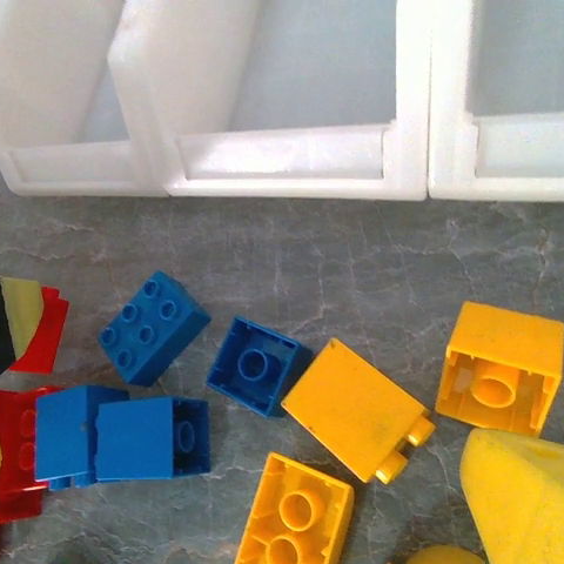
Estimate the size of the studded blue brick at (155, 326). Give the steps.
Physical size ~ 4.8 cm
Opposite edges: (118, 368), (186, 292)
Size in the image = sqrt((186 - 118)**2 + (368 - 292)**2) = 102 px
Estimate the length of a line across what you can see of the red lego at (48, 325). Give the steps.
Physical size ~ 4.1 cm
Opposite edges: (30, 371), (60, 298)
Size in the image = sqrt((60 - 30)**2 + (371 - 298)**2) = 79 px
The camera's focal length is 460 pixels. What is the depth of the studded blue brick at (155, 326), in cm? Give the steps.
Depth = focal length * physical size / size in the image = 460 * 4.8 / 102 = 21.6 cm
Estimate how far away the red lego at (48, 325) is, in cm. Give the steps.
Depth = focal length * physical size / size in the image = 460 * 4.1 / 79 = 23.9 cm
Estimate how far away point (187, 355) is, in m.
0.229
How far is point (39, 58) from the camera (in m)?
0.265
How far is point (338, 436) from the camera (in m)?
0.156
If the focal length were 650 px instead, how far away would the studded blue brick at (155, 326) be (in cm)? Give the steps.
Depth = focal length * physical size / size in the image = 650 * 4.8 / 102 = 30.6 cm
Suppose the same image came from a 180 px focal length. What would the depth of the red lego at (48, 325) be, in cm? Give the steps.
Depth = focal length * physical size / size in the image = 180 * 4.1 / 79 = 9.3 cm
